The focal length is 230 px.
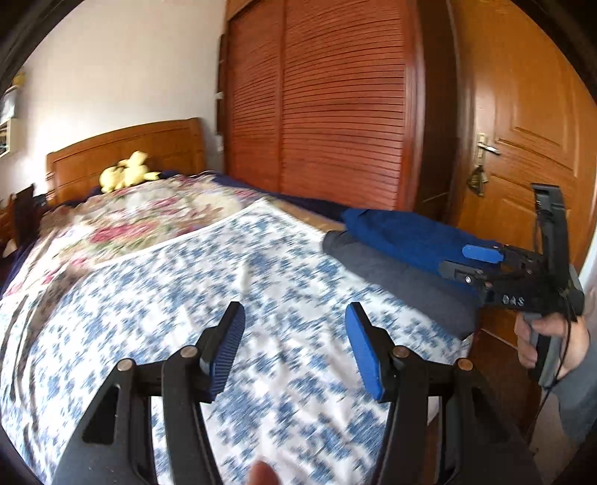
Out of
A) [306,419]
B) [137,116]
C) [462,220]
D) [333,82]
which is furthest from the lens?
[137,116]

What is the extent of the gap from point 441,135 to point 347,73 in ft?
1.387

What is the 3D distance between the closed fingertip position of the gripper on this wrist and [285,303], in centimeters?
33.1

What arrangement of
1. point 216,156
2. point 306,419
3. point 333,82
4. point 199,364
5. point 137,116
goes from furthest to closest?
point 216,156 → point 137,116 → point 333,82 → point 306,419 → point 199,364

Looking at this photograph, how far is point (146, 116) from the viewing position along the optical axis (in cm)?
135.3

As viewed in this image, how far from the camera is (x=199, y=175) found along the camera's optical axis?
1.616 m

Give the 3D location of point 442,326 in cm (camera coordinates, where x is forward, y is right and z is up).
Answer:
(32.8, 25.5, -13.7)

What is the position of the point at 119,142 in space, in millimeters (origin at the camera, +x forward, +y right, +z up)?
(1236, -1383, 824)

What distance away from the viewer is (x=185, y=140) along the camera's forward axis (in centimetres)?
160.3

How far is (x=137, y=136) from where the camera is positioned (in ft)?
4.338

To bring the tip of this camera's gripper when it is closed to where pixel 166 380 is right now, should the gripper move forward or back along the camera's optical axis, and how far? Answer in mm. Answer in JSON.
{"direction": "back", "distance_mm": 70}

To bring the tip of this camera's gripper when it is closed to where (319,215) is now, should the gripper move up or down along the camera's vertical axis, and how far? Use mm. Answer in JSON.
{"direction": "up", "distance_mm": 146}

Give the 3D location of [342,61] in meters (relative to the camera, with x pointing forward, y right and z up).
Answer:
(0.644, 0.172, 0.710)

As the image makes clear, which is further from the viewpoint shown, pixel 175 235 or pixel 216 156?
pixel 216 156

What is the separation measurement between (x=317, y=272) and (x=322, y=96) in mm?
721

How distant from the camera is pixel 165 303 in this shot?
0.434m

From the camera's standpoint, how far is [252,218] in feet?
2.548

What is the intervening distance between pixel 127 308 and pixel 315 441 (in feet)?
1.525

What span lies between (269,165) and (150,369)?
4.092 feet

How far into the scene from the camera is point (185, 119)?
5.201 ft

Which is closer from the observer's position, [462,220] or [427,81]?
[427,81]

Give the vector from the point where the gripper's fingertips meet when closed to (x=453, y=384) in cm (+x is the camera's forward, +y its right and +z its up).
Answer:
(-6.9, 6.0, -1.8)

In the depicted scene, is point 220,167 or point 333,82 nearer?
point 333,82

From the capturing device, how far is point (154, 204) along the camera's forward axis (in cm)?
111.6

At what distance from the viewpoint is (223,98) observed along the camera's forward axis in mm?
1365

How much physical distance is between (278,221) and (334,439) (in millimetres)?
632

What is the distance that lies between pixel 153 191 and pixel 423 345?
1564mm
